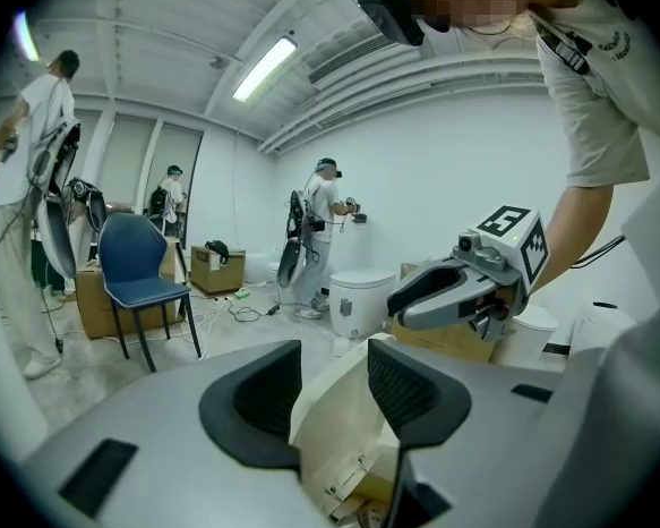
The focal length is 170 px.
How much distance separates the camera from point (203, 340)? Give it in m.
1.01 metres
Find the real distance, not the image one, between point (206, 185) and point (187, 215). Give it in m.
0.63 metres
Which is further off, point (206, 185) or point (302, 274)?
Point (206, 185)
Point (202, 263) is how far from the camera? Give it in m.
1.84 metres
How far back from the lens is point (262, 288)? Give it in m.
2.41 metres
